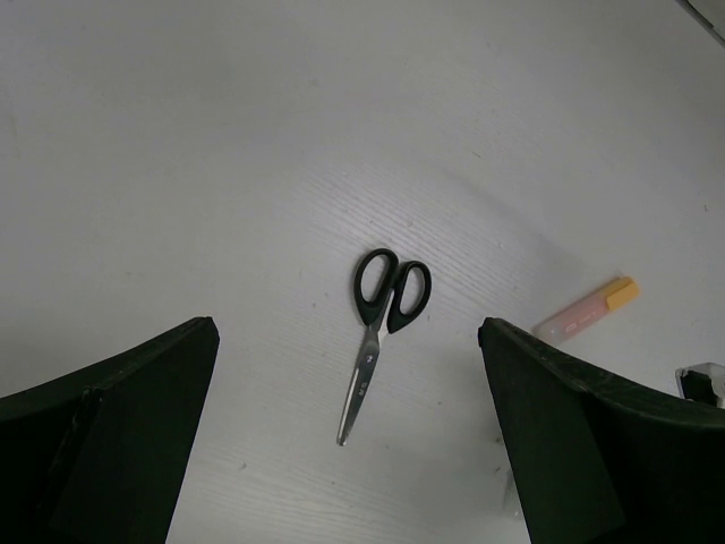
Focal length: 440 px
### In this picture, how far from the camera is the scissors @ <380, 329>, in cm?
35.3 centimetres

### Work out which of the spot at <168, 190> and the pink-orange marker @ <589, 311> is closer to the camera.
the spot at <168, 190>

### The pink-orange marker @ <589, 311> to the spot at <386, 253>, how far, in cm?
20.9 centimetres

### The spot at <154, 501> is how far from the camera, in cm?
10.6 centimetres

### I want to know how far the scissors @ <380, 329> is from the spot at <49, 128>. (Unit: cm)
26.4 centimetres

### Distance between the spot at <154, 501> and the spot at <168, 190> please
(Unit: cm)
24.4 centimetres

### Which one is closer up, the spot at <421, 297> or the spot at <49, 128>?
the spot at <49, 128>

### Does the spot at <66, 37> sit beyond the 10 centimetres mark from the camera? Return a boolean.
true

